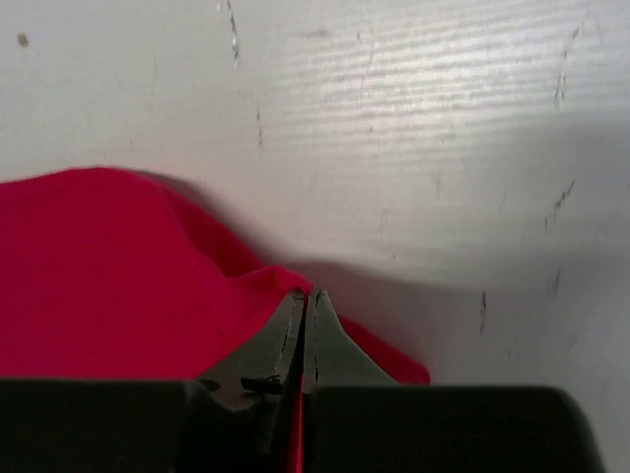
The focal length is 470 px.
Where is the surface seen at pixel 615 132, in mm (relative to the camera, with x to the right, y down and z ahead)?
(86, -30, 131)

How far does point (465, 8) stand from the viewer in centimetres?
14.0

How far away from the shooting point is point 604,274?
139 mm

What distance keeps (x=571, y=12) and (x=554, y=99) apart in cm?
2.3

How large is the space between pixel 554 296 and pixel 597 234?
23mm

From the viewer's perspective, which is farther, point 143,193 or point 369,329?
point 143,193

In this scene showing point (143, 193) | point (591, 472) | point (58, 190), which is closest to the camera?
point (591, 472)

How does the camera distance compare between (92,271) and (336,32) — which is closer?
(336,32)

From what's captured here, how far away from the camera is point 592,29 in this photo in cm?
12.8

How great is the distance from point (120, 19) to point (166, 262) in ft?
0.330

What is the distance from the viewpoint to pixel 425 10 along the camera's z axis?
0.145 meters

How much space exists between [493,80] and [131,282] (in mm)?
170

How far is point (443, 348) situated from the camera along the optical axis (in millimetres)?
164

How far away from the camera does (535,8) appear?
0.436 ft

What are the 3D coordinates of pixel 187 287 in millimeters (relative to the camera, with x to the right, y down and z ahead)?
(-54, 22, 201)

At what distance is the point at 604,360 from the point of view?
0.144 meters

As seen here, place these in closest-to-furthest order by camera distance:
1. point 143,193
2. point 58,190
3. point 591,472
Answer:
point 591,472, point 143,193, point 58,190

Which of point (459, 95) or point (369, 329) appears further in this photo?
point (369, 329)

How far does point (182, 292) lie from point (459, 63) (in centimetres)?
14.1

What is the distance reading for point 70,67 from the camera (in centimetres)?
20.7

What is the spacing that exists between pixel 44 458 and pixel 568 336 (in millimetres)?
154

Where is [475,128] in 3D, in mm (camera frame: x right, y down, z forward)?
(51, -34, 146)

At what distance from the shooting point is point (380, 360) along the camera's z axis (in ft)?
0.555
